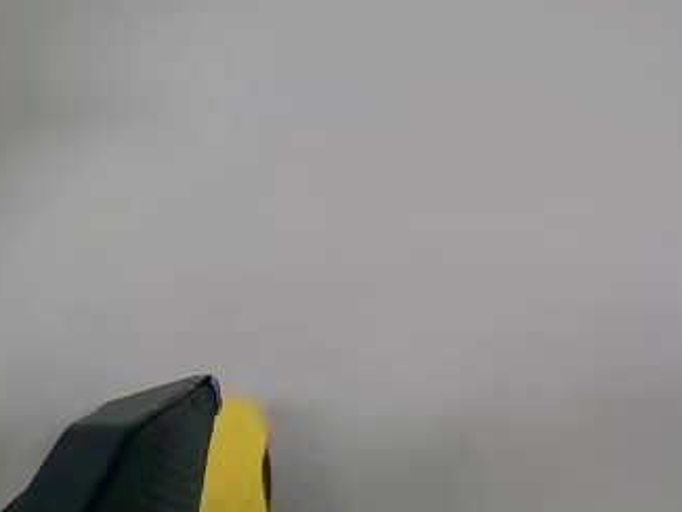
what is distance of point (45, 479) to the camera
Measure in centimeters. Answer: Roughly 7.1 centimeters.
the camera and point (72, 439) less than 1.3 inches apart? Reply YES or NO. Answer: NO.
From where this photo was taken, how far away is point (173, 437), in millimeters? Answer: Roughly 88 millimeters.
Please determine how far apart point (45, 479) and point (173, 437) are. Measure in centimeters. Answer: Roughly 1.9 centimeters.
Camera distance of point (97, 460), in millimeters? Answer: Roughly 73 millimeters.
